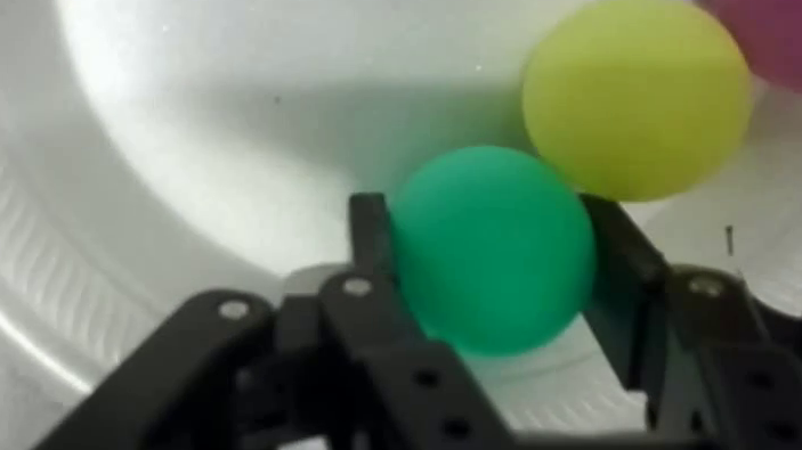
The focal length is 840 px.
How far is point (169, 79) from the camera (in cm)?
17.3
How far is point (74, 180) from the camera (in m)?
0.169
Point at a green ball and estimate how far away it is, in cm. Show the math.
Position in the image: (493, 253)
Edges: (484, 146), (503, 356)
Size in the image = √((503 - 484)² + (356 - 146)²) = 211 px
Real size ≈ 3.7 cm
Depth = focal length · real size / size in the image = 840 · 3.7 / 211 = 14.7 cm
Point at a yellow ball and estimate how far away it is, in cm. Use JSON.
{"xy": [634, 96], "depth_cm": 15.1}
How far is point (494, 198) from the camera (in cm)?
14.6
